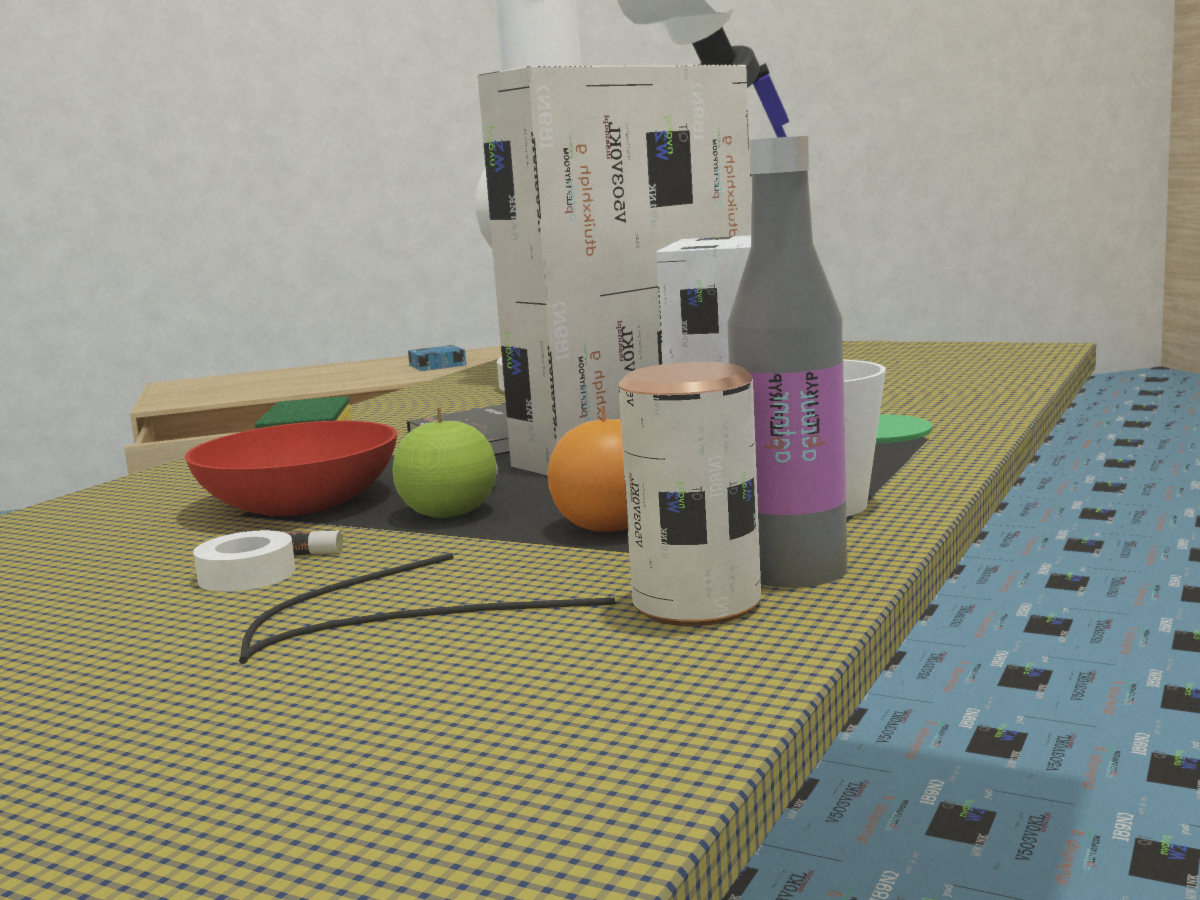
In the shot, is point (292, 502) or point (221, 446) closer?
point (292, 502)

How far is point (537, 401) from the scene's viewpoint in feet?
2.965

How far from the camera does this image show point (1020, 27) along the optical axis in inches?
160.69

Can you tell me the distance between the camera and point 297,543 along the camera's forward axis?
75.6 cm

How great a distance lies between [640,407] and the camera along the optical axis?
23.01 inches

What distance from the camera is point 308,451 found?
0.940m

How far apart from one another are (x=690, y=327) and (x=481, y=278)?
302.1cm

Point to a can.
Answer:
[691, 491]

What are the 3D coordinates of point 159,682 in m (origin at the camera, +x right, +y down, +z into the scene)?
(-0.209, 0.110, 0.580)

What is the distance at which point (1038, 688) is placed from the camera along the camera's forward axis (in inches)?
77.50

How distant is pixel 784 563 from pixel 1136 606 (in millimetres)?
1877

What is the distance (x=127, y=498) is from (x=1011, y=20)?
12.681 feet

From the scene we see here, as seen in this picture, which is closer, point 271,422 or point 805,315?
point 805,315

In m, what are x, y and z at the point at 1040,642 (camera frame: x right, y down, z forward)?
(0.771, 0.337, 2.145)

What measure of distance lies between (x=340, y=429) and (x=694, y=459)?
0.435 meters

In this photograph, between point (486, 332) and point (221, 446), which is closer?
point (221, 446)

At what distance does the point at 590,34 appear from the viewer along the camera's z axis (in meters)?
3.714

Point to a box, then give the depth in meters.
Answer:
[599,223], 0.894 meters

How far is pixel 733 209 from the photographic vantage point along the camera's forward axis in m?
0.980
